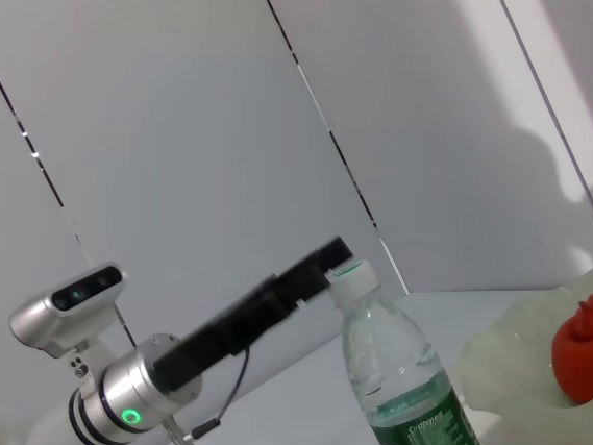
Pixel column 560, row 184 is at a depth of 26.1 in.
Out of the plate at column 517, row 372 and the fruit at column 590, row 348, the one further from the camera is the plate.
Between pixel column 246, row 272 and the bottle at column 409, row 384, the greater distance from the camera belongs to pixel column 246, row 272.
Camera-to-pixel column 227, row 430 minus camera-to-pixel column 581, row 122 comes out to 7.3 in.
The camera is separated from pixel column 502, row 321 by 21.7 in.
